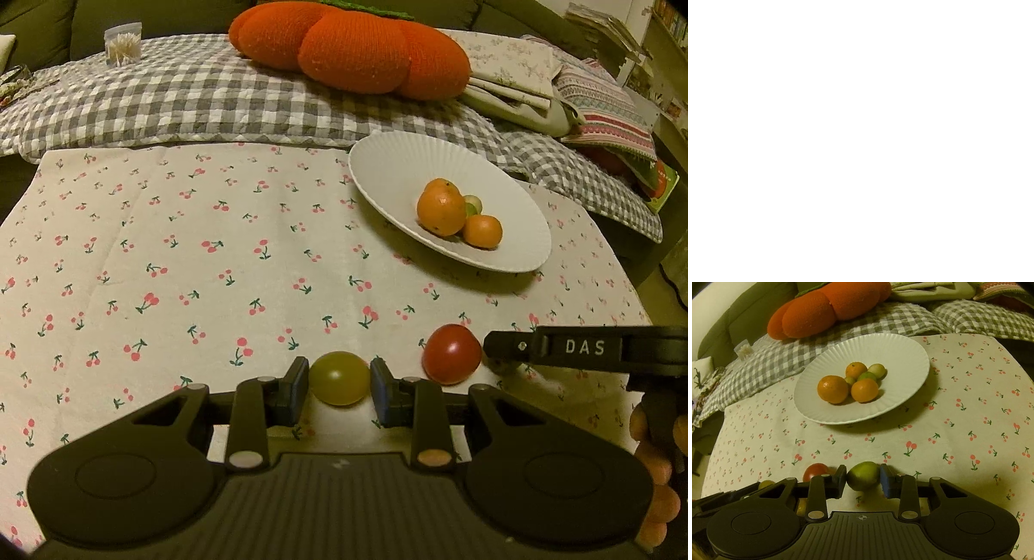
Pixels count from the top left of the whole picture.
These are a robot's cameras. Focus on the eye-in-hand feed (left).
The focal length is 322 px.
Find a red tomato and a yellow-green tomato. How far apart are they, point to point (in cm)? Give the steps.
Red tomato: pixel (452, 353), depth ≈ 18.2 cm
Yellow-green tomato: pixel (340, 378), depth ≈ 15.9 cm
Gap in the image plane ≈ 6.7 cm
Depth gap = 18.2 − 15.9 = 2.3 cm
Distance = √(gap in the image plane² + depth gap²) = √(6.7² + 2.3²) = 7.1 cm
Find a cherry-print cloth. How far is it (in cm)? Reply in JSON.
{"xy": [214, 258], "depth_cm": 22.4}
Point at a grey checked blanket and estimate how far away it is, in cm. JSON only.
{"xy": [171, 104], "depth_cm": 28.7}
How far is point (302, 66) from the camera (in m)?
0.300
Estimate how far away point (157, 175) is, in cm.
27.1
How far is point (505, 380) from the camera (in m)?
0.204
